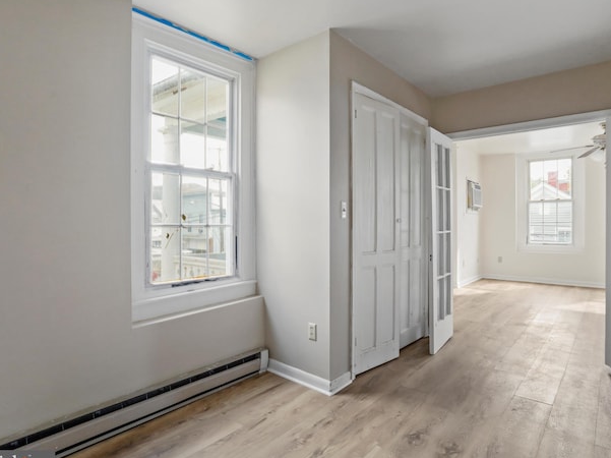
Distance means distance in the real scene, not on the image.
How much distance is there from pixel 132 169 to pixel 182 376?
1414 mm

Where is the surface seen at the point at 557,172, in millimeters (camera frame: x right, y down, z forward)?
(4979, -1113, 7308)

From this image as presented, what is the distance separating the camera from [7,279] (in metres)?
1.76

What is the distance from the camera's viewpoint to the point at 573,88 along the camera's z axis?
3.30 m

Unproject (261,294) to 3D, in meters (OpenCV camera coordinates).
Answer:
(-0.37, 0.56, 3.10)

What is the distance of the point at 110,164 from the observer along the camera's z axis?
7.04ft

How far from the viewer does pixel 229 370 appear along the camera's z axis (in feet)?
8.98

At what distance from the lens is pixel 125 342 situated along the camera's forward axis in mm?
2205

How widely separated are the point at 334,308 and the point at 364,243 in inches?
24.4

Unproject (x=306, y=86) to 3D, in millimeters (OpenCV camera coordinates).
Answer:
(7, -1074, 2764)

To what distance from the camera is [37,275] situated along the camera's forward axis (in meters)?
1.85

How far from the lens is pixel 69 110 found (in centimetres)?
198

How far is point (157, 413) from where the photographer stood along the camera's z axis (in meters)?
2.30

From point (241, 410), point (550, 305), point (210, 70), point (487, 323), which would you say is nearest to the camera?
point (241, 410)

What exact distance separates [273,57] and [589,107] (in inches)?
108

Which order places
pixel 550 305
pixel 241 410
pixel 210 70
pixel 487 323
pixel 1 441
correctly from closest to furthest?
pixel 1 441, pixel 241 410, pixel 210 70, pixel 487 323, pixel 550 305

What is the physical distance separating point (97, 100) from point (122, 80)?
21 centimetres

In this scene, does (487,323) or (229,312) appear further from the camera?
(487,323)

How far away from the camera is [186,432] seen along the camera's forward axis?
2.14 meters

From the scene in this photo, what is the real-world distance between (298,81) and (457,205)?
499 cm

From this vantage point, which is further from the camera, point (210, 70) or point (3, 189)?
point (210, 70)

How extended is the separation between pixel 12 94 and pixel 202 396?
83.3 inches
